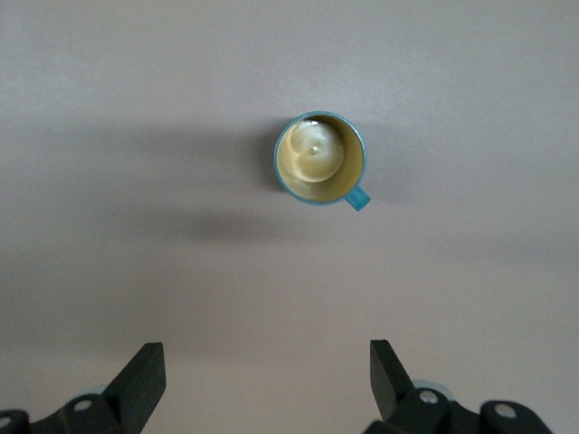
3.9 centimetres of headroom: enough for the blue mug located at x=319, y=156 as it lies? no
